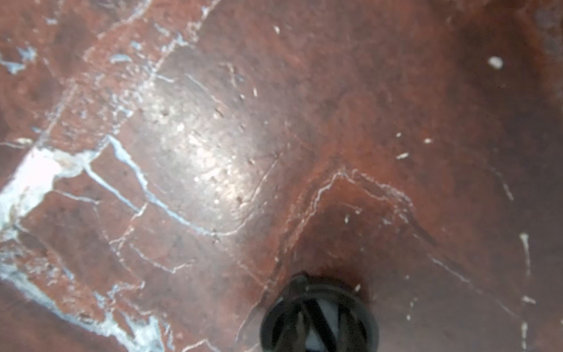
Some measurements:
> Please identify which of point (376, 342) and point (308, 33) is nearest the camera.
Point (308, 33).
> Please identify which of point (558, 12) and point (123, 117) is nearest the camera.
Point (558, 12).
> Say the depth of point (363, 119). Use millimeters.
About 79 mm.
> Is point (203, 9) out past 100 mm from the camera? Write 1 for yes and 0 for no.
0
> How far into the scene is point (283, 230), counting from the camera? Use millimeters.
About 92 mm.
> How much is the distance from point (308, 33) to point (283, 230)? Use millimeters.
About 52 mm.
